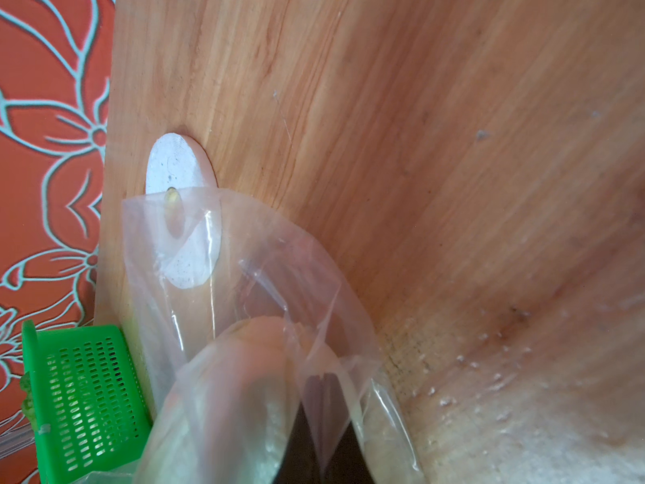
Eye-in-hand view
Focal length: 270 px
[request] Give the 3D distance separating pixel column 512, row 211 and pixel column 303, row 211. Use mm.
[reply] around 94 mm
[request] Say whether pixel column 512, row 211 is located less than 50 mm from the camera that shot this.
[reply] no
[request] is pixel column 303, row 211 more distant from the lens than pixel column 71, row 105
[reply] no
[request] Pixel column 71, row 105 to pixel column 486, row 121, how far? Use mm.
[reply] around 486 mm
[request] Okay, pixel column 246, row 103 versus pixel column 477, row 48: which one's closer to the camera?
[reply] pixel column 477, row 48
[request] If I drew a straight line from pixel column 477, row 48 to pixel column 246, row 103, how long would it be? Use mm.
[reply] around 129 mm
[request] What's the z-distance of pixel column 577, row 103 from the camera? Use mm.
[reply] around 74 mm
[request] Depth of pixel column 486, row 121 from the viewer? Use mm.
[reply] around 89 mm
